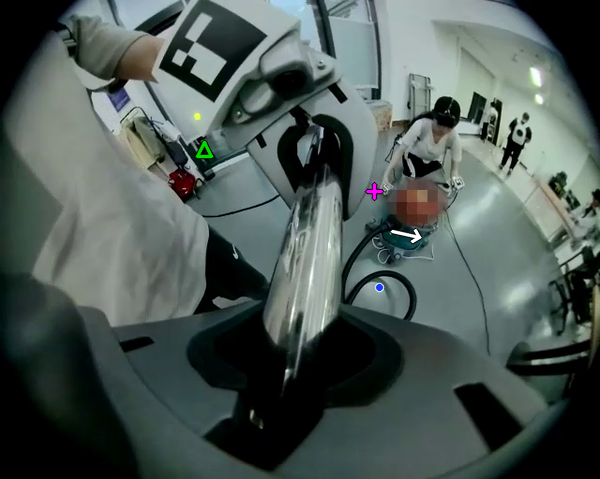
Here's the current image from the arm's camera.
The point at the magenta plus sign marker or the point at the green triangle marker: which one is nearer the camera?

the point at the magenta plus sign marker

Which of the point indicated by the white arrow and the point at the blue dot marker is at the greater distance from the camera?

the point at the blue dot marker

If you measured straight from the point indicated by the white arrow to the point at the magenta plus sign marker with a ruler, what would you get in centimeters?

about 71.6 cm

